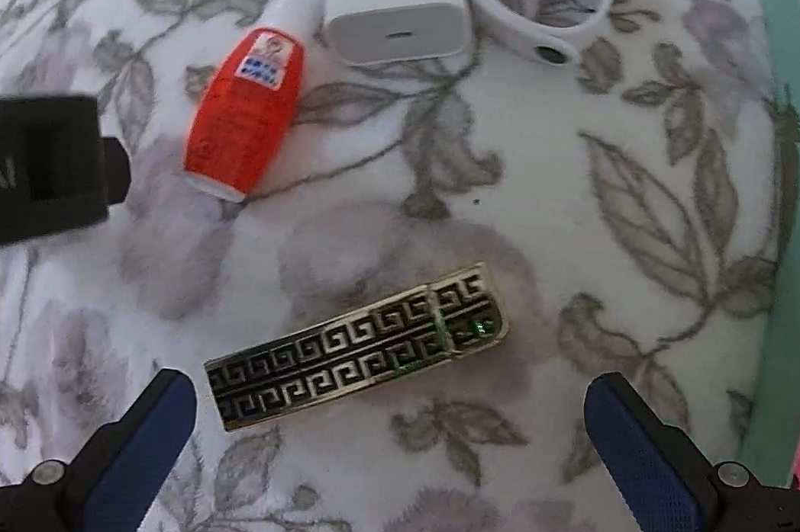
Q1. How wide is the gold patterned hair clip, for grasping purposes? (in m)
A1. The physical width of the gold patterned hair clip comes out to 0.019 metres.

Q2. Distance of the gold patterned hair clip from the lens? (in m)
A2. The gold patterned hair clip is at a depth of 0.114 metres.

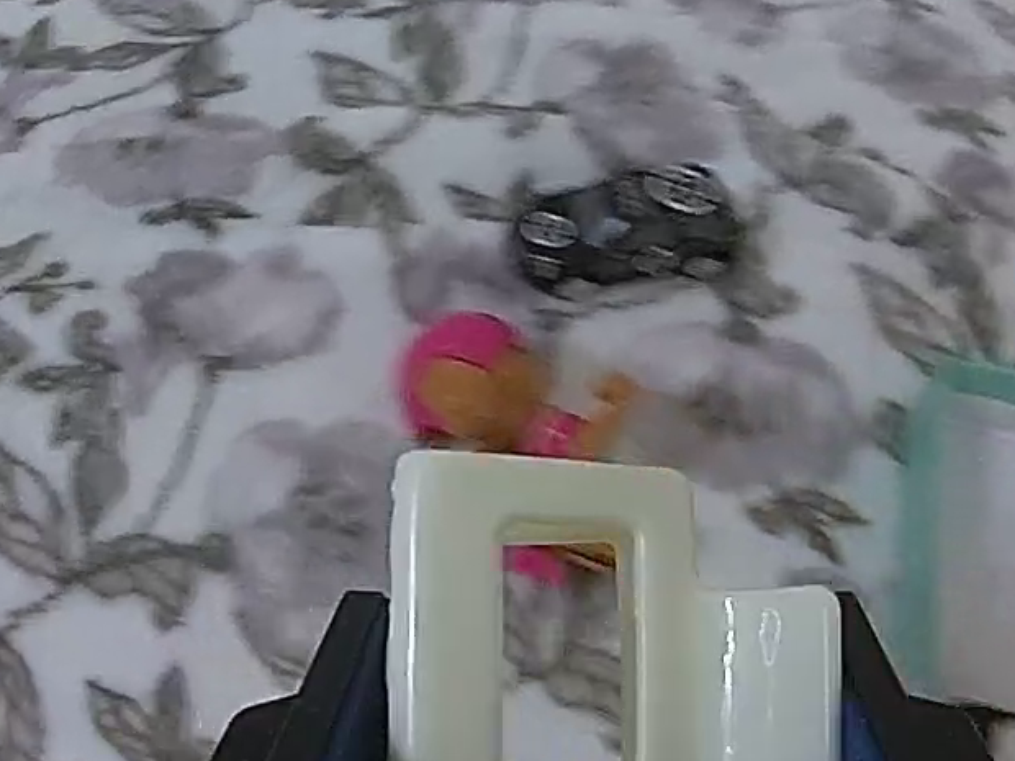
Q3. How wide is the black toy car, for grasping purposes? (in m)
A3. The physical width of the black toy car comes out to 0.034 metres.

Q4. Distance of the black toy car from the lens? (in m)
A4. The black toy car is at a depth of 0.302 metres.

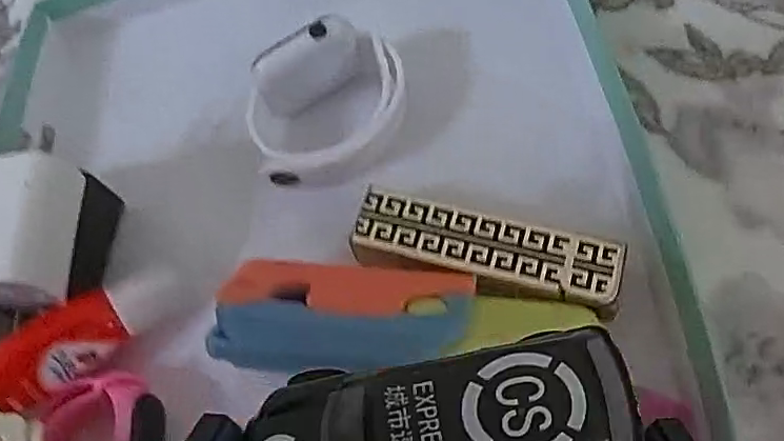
Q5. How wide is the gold patterned bar, for grasping purposes? (in m)
A5. The physical width of the gold patterned bar comes out to 0.021 metres.

Q6. Distance of the gold patterned bar from the lens? (in m)
A6. The gold patterned bar is at a depth of 0.183 metres.

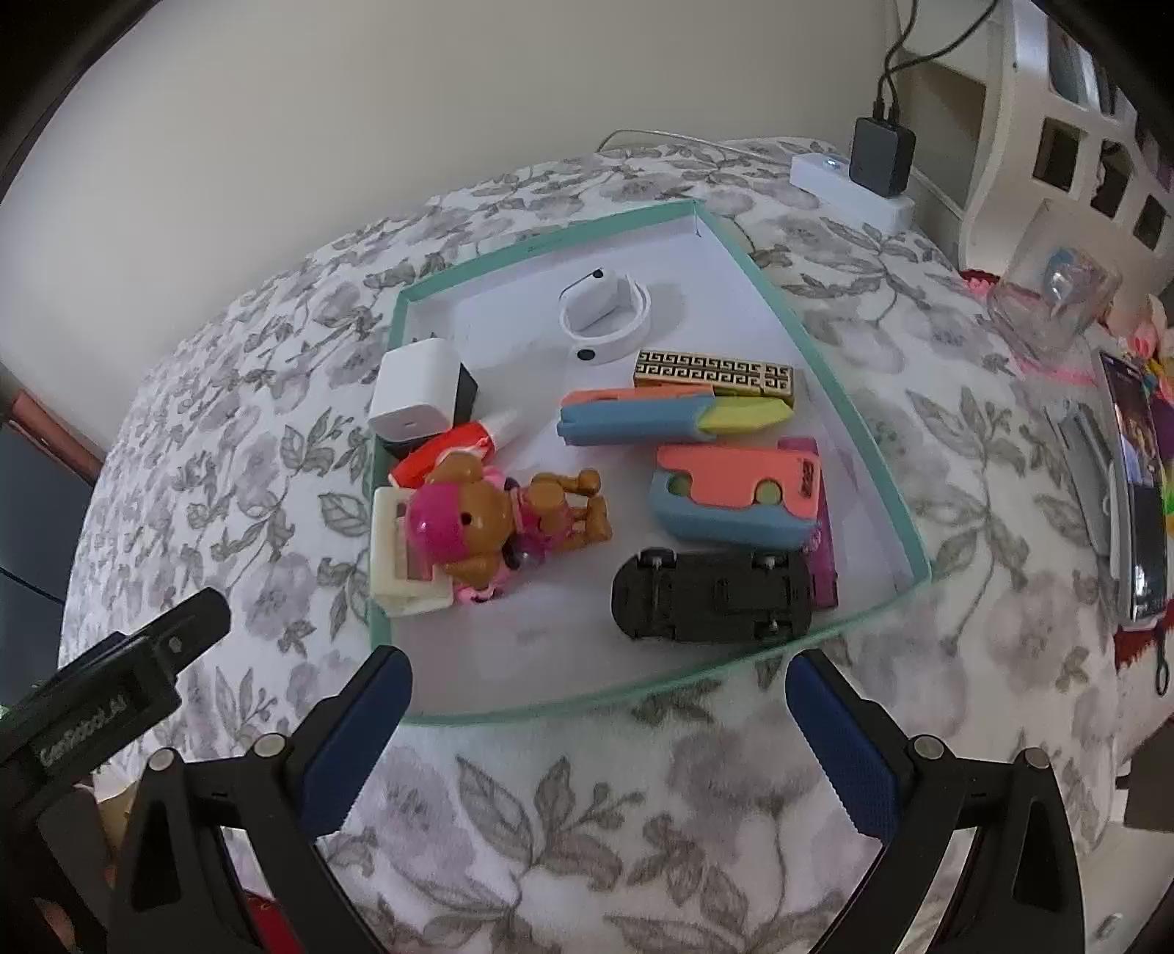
Q7. Distance of the black toy car from the lens? (in m)
A7. The black toy car is at a depth of 0.164 metres.

